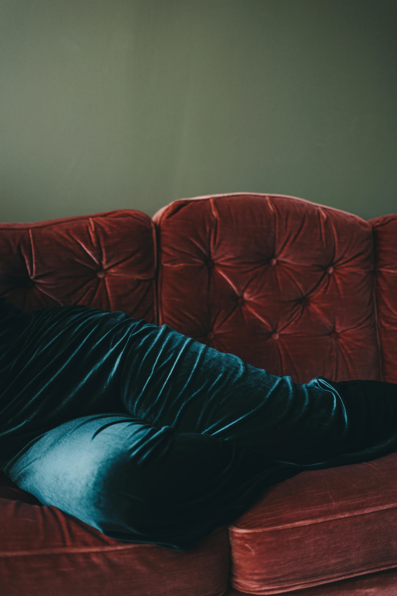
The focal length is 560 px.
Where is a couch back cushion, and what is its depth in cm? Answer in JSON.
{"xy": [271, 283], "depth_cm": 143.9}
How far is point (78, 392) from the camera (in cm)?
108.6
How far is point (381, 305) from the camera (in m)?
1.525
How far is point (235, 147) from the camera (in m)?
1.648
